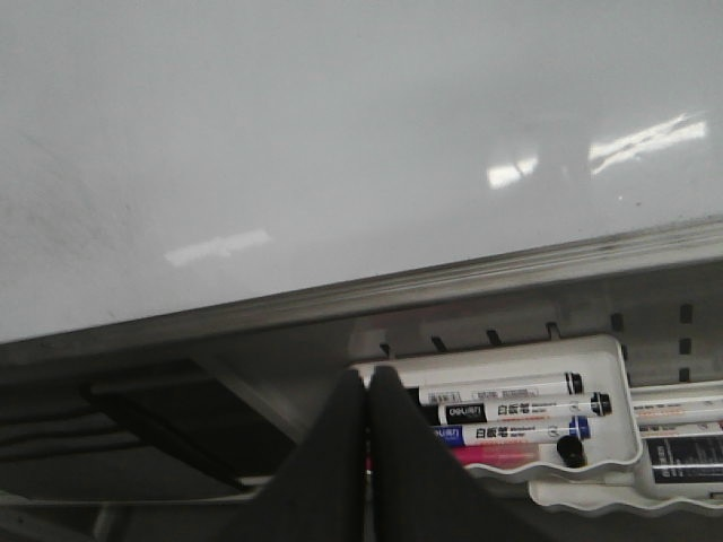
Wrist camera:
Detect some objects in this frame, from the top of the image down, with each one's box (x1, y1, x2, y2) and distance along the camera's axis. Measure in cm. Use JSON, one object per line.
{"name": "whiteboard", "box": [0, 0, 723, 342], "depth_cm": 31.7}
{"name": "white plastic tray", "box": [355, 335, 643, 482], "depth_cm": 36.0}
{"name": "whiteboard marker", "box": [411, 373, 584, 405], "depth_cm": 38.0}
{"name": "white plastic tray", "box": [529, 381, 723, 517], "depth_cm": 38.1}
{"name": "whiteboard marker", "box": [420, 392, 612, 426], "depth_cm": 36.8}
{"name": "whiteboard marker", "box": [634, 399, 723, 426], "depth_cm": 41.9}
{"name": "whiteboard marker", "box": [432, 417, 591, 447], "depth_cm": 36.9}
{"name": "whiteboard marker", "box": [639, 421, 723, 439], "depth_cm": 41.4}
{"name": "pink marker", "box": [450, 444, 539, 469], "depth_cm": 37.1}

